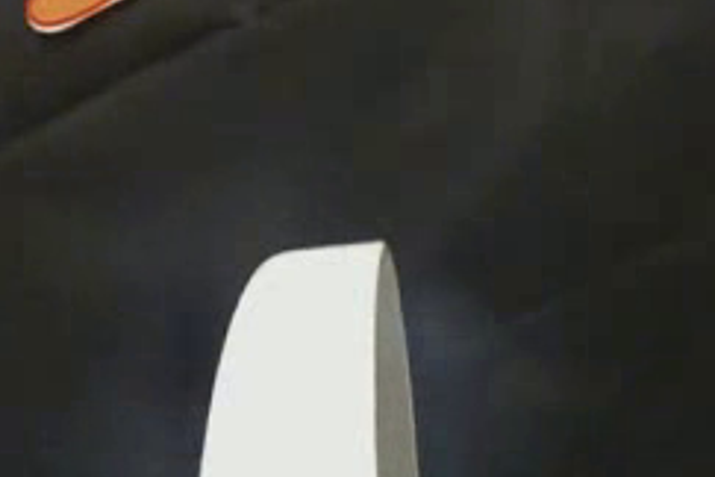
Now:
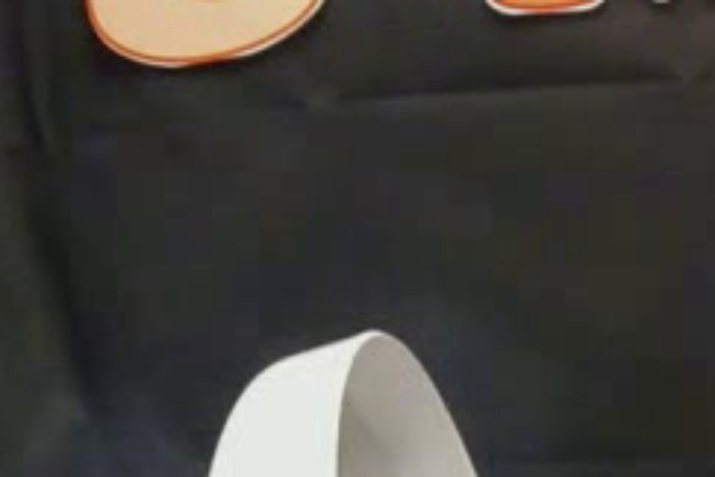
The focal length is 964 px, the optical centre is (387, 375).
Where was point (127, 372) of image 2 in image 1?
out of view
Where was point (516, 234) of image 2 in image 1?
[161, 226]
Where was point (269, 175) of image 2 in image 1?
out of view
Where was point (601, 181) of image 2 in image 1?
[212, 147]
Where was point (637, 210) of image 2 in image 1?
[257, 160]
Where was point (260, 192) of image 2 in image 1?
out of view
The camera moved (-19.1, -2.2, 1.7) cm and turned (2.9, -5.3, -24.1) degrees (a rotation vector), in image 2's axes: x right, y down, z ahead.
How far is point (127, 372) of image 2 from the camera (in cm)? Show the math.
Match in image 1: out of view, so can't triangulate
Depth: about 108.2 cm
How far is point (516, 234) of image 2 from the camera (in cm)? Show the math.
Match in image 1: (161, 226)
Lens distortion: too large to triangulate
Depth: about 94.5 cm
